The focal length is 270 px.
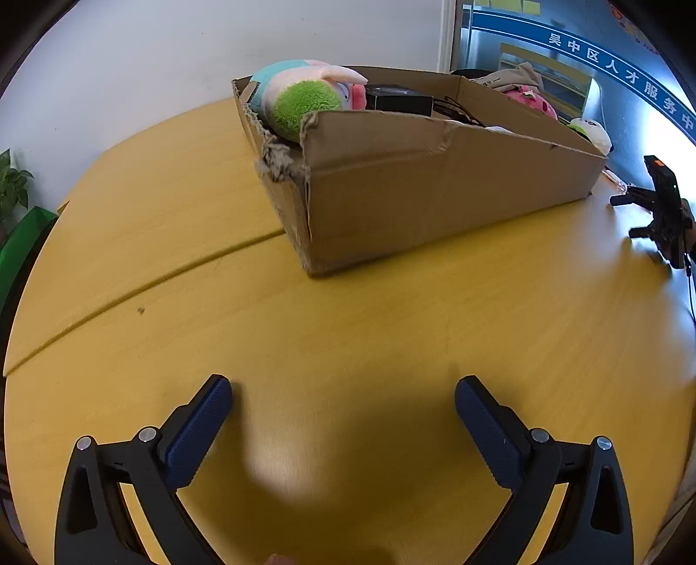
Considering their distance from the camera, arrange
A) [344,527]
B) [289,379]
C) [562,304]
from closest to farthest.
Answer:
[344,527], [289,379], [562,304]

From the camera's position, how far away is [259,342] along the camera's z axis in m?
0.122

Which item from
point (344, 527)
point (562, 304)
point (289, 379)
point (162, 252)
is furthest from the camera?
point (162, 252)

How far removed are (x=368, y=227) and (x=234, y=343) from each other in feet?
0.291

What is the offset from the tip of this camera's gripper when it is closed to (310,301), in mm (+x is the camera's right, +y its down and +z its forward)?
(-17, -34, 6)

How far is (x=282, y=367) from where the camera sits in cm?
11.6

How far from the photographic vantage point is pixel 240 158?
0.784ft

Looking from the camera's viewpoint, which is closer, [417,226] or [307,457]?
[307,457]

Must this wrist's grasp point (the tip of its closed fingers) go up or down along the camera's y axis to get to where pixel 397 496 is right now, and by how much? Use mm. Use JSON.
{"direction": "down", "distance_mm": 45}

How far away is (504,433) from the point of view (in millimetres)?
66

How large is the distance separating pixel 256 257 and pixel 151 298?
7.4cm

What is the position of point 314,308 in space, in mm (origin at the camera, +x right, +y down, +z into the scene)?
(-15, 5, 134)

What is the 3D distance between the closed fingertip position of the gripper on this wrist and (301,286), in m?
0.049

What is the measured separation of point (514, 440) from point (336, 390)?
0.075 m

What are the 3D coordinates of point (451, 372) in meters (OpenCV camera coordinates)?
(0.051, 0.034, 0.115)

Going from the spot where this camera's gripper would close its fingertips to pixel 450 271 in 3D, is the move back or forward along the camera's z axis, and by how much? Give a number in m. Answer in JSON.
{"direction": "forward", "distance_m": 0.021}

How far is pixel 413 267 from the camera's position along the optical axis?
15.3 cm

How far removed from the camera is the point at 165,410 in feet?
0.321

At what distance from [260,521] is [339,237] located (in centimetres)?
13.7

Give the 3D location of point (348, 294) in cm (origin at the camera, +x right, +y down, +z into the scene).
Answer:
(0.2, -0.3, 14.0)

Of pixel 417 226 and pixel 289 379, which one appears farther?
pixel 417 226

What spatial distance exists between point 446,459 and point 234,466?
90 millimetres

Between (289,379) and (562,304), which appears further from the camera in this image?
(562,304)

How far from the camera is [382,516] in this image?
3.13 inches

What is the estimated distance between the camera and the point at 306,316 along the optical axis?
13.2cm

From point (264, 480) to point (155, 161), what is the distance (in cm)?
41.3

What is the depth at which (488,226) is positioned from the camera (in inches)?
7.09
